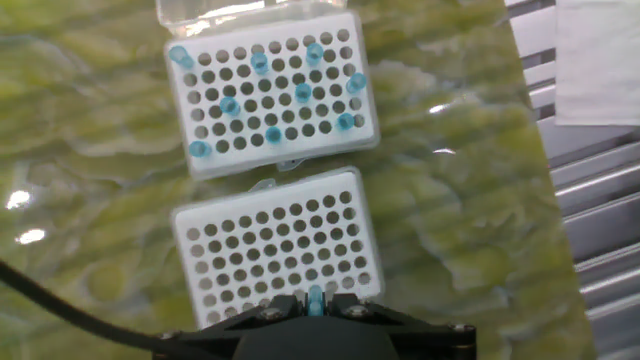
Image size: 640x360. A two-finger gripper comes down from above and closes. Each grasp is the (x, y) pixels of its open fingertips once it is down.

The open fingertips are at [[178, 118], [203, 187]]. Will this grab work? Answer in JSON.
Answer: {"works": true}

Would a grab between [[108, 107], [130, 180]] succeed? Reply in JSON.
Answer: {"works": false, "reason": "misses"}

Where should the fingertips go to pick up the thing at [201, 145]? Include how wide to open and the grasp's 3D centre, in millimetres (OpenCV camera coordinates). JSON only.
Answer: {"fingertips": [[176, 165], [229, 135]], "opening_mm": 35, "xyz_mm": [-71, -15, 266]}

